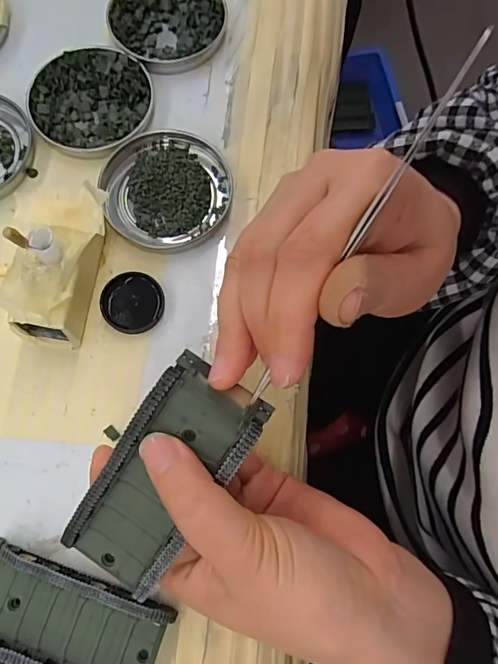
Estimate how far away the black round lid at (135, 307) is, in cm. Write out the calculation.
Endpoints: (99, 303), (165, 303)
Real size ≈ 3.8 cm
Apparent size = 165 - 99 = 66 px
Focal length ≈ 450 px
Distance from the camera = focal length * real size / apparent size = 450 * 3.8 / 66 = 25.9 cm
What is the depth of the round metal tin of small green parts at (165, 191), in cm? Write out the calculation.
Endpoints: (98, 188), (232, 188)
Real size ≈ 8.2 cm
Apparent size = 232 - 98 = 134 px
Distance from the camera = focal length * real size / apparent size = 450 * 8.2 / 134 = 27.5 cm
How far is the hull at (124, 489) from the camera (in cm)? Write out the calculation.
Endpoints: (243, 390), (115, 578)
Real size ≈ 9.1 cm
Apparent size = sqrt((243 - 115)^2 + (578 - 390)^2) = 227 px
Distance from the camera = focal length * real size / apparent size = 450 * 9.1 / 227 = 18.0 cm
